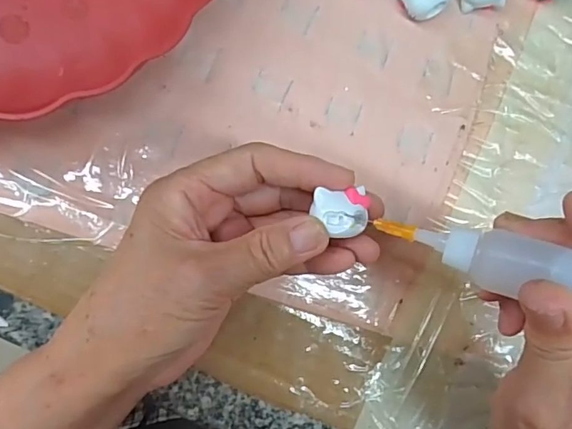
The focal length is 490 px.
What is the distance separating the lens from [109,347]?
188 millimetres

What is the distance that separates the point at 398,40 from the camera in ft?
0.933

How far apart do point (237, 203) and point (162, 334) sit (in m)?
0.070

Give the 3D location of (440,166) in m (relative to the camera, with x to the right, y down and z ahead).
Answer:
(0.089, -0.028, 0.280)

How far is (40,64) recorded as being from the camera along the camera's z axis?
0.822 ft

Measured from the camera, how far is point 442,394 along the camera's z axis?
0.270 metres

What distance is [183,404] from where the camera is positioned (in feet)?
0.836

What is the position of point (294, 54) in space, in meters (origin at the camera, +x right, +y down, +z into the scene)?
(0.005, -0.088, 0.275)

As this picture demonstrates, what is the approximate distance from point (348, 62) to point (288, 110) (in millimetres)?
45

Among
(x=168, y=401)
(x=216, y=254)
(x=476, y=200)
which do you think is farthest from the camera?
(x=476, y=200)

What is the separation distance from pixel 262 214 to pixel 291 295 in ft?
0.171

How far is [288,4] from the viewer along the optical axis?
277 millimetres

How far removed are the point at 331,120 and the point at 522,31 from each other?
135mm

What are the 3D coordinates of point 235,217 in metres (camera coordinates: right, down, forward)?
(-0.023, 0.002, 0.231)

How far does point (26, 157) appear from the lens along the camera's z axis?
0.246 meters

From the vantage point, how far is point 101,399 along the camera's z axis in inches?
7.69

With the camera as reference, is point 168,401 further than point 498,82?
No

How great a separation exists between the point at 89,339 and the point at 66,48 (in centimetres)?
14.9

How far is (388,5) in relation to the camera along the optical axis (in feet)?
0.936

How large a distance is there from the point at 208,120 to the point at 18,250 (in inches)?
4.46

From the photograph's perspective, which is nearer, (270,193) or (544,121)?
(270,193)

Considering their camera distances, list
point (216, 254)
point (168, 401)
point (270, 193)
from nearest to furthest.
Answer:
point (216, 254) < point (270, 193) < point (168, 401)
